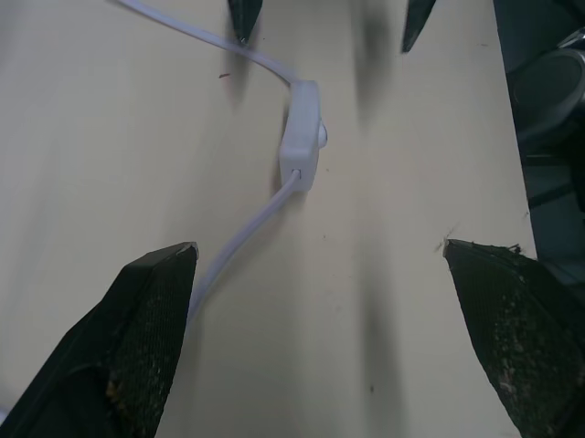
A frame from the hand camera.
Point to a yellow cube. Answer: I don't see the yellow cube anywhere in the frame.
